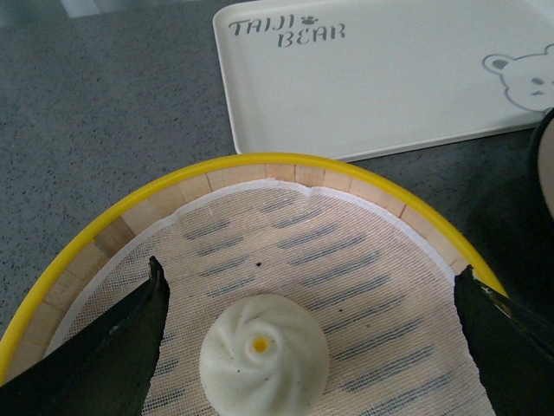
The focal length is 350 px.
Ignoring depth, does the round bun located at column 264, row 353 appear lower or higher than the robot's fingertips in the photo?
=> The round bun located at column 264, row 353 is lower in the photo.
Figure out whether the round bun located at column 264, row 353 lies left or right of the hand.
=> From what I can see, left.
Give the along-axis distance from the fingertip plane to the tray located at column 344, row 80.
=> 27.8 centimeters.
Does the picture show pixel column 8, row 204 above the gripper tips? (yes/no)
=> Yes.
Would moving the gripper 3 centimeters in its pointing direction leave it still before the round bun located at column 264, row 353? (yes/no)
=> no
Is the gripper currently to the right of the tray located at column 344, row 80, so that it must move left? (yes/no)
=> no
